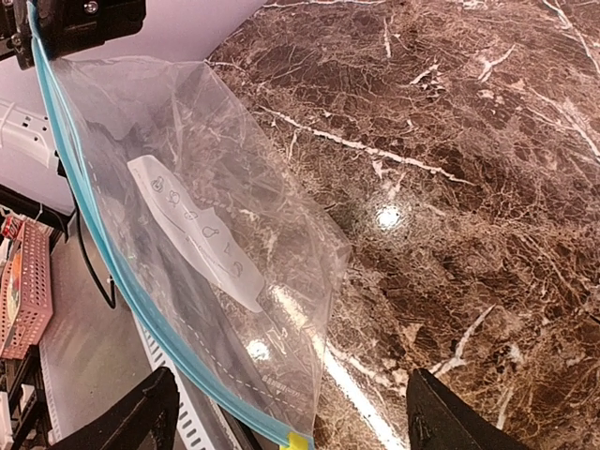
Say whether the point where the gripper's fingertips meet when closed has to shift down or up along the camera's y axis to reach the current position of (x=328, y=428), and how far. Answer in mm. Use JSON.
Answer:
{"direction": "down", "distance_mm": 106}

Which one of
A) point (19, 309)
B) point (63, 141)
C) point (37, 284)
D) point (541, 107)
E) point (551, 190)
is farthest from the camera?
point (37, 284)

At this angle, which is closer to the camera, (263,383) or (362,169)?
(263,383)

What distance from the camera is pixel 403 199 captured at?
0.256m

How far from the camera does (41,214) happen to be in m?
0.565

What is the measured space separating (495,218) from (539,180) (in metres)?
0.052

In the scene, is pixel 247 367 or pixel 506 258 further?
pixel 247 367

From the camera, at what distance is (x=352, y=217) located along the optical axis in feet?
0.902

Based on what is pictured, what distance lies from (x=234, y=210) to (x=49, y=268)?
571 mm

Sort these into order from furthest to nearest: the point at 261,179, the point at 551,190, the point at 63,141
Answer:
the point at 261,179 > the point at 551,190 > the point at 63,141

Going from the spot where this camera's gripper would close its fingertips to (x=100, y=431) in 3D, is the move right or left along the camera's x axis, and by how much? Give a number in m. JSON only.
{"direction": "left", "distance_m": 0.044}

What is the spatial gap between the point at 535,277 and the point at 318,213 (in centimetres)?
19.3

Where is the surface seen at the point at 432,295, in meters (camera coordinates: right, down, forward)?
(0.104, 0.051, 0.217)

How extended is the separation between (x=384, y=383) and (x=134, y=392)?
190 mm

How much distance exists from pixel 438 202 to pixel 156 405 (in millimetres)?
236

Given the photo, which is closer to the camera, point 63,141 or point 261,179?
point 63,141

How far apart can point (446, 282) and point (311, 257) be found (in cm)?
11.7

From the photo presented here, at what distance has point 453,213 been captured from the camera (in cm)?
22.9

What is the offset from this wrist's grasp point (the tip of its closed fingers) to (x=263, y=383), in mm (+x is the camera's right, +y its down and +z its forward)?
(-24, 85, 162)

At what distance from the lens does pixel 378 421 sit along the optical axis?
0.658 feet

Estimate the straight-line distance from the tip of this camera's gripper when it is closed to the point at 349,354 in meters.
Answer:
0.153

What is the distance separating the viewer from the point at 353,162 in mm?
294

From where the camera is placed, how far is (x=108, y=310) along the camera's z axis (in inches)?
16.29

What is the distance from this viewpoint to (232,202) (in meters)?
0.355

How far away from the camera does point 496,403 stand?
16.4 cm

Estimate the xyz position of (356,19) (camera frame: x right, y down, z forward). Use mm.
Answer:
(90, -284, 373)

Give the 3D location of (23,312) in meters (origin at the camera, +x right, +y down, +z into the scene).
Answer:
(-0.529, 0.172, 0.466)
